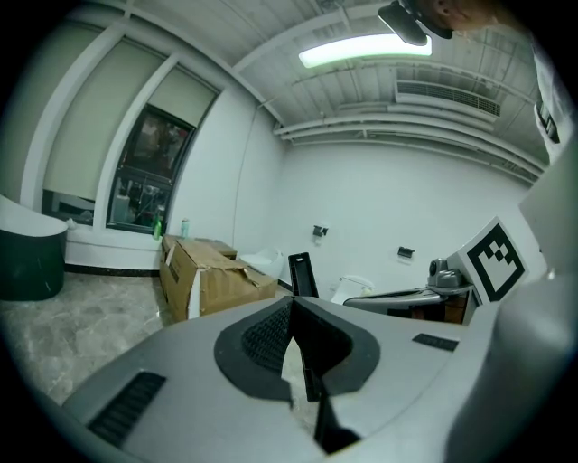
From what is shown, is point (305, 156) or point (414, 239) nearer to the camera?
point (414, 239)

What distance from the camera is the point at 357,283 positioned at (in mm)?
1312

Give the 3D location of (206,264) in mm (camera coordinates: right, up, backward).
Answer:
(-461, -193, -658)

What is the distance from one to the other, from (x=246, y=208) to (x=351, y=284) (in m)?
1.758

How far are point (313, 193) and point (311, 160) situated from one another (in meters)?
0.606

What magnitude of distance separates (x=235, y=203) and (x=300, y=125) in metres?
1.527

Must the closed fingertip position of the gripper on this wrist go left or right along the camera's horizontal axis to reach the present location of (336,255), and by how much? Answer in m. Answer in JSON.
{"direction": "right", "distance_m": 0.591}

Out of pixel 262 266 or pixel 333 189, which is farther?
pixel 333 189

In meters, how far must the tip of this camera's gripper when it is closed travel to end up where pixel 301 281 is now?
0.131

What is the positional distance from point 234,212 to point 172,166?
1023mm

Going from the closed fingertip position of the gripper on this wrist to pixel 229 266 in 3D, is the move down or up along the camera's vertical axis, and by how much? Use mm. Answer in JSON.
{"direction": "down", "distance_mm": 178}

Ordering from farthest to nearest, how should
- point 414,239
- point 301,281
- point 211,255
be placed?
point 414,239 → point 211,255 → point 301,281

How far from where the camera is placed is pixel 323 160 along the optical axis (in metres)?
2.014

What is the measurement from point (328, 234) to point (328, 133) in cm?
172.3

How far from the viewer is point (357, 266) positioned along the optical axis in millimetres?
1598

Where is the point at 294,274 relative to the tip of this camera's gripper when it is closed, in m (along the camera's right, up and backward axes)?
(-0.001, -0.033, -0.141)

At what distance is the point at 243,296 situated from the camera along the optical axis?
0.853 m

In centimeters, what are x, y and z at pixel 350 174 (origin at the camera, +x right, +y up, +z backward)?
(84.5, 77.0, -177.8)

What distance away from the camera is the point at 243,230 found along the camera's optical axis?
2.045 m

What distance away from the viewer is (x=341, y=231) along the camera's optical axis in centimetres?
175.6

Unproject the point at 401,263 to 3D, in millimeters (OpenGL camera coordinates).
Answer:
(1301, -410, -1334)

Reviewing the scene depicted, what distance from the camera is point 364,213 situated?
1637mm

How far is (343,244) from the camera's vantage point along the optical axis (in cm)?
172.2

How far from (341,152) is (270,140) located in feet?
3.949

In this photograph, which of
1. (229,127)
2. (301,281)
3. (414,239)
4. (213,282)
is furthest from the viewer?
(229,127)

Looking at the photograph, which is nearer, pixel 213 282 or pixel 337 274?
pixel 213 282

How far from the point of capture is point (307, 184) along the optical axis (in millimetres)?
2105
